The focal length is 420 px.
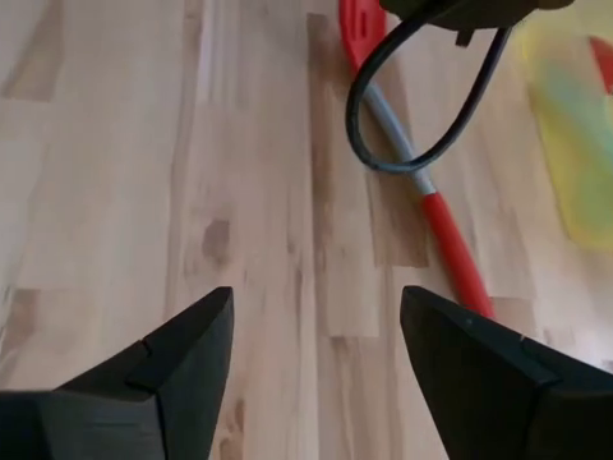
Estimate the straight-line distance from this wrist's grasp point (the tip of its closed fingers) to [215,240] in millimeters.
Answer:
171

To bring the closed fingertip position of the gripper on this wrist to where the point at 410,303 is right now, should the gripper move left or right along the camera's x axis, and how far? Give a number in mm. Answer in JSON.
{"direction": "right", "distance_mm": 20}

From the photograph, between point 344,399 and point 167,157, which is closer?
point 344,399

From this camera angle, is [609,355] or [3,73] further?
[609,355]

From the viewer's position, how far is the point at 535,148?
38.3 centimetres

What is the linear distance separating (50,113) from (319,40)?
0.729 ft

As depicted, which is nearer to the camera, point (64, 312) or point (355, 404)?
point (64, 312)

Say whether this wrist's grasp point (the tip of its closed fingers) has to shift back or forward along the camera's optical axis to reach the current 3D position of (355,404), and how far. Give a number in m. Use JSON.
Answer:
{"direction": "forward", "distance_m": 0.146}

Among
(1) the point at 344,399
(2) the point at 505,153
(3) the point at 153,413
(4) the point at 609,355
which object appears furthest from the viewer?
(2) the point at 505,153

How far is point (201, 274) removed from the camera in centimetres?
25.7

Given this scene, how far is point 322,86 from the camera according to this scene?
34.0cm

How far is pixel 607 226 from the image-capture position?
1.071ft

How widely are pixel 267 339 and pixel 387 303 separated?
8.7 centimetres

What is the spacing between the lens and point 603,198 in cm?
33.0

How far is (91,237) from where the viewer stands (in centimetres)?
24.6

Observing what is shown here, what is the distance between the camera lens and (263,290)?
26.5 centimetres

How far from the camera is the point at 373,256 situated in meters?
0.296

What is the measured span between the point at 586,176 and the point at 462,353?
0.339m

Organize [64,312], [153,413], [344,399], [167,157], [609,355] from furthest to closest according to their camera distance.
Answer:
1. [609,355]
2. [167,157]
3. [344,399]
4. [64,312]
5. [153,413]

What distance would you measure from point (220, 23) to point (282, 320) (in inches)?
9.61

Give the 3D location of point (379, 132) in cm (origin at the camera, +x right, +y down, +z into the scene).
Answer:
(5.9, -7.9, 33.9)

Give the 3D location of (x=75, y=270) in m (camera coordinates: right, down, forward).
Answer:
(-0.136, 0.024, 0.237)

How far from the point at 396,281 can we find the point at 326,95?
15.9cm

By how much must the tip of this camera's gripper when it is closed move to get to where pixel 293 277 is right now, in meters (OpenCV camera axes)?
(-0.014, 0.013, 0.164)

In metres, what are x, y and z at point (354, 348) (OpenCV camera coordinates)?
(0.030, 0.076, 0.268)

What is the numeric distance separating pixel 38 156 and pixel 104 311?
11.0 centimetres

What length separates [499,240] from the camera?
0.333 m
